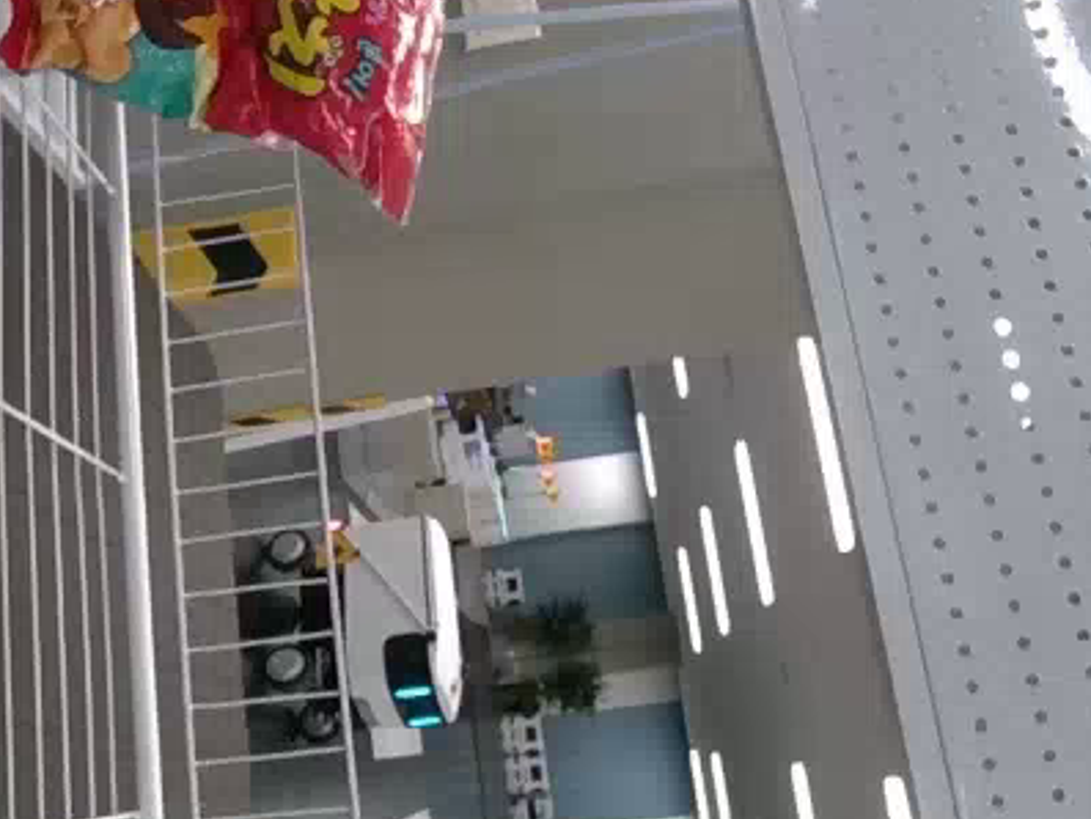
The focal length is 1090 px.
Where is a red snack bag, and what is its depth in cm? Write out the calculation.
Position in the image: (331, 42)
Opposite edges: (219, 45), (432, 74)
Size in pixels = √((432 - 219)² + (74 - 45)²) = 215 px
True size ≈ 10.7 cm
Distance from the camera = focal length · true size / size in pixels = 1090 · 10.7 / 215 = 54.2 cm
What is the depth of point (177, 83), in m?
0.508
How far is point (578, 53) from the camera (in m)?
1.681
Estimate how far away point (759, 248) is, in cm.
184.6
